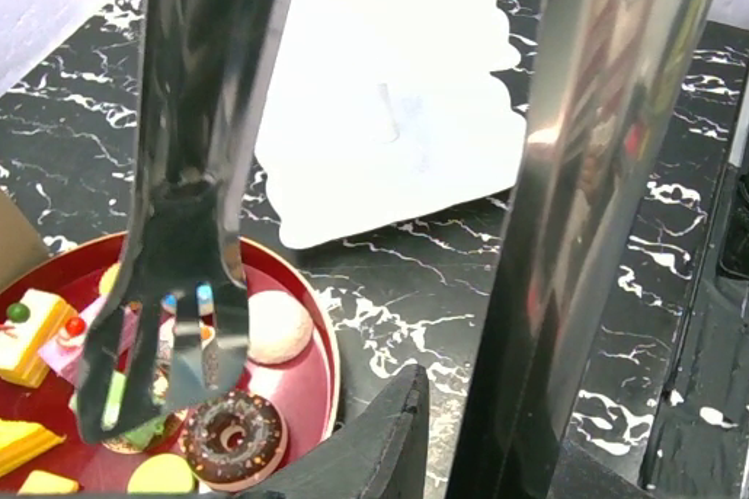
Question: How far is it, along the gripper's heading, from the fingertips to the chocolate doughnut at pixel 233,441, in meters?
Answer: 0.125 m.

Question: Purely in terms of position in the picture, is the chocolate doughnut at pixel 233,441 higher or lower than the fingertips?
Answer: In the picture, the chocolate doughnut at pixel 233,441 appears lower than the fingertips.

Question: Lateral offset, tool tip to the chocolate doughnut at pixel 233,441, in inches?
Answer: Should be 6.3 in left.

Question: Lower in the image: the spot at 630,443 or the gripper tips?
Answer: In the image, the spot at 630,443 appears lower than the gripper tips.

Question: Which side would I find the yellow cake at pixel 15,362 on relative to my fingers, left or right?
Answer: Confirmed: left.

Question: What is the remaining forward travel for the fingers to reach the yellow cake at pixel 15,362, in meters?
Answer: Looks like 0.173 m.

